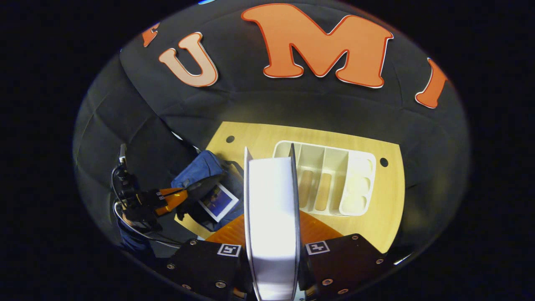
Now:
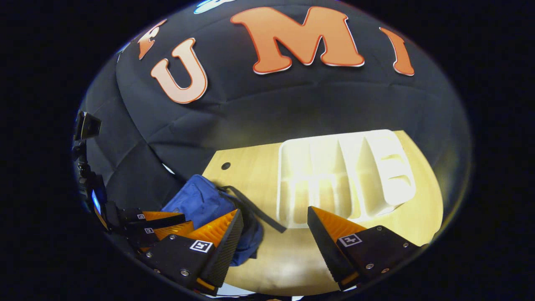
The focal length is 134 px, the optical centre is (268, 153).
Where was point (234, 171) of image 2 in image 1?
[237, 145]
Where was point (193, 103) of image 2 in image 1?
[204, 88]
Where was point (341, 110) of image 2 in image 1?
[342, 117]
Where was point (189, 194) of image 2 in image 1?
[198, 167]
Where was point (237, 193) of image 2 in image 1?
[238, 168]
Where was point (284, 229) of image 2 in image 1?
hidden
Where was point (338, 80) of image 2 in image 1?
[347, 94]
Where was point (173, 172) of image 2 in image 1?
[181, 138]
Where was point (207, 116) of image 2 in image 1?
[216, 97]
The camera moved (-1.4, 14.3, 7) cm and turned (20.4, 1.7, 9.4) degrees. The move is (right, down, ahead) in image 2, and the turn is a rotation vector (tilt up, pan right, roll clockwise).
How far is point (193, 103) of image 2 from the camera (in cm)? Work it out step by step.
Same point in image 1: (204, 88)
Lens distortion: too large to triangulate
Depth ≈ 46.7 cm
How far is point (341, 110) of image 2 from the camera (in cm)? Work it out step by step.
Same point in image 1: (342, 117)
Lens distortion: too large to triangulate
Depth ≈ 41.6 cm
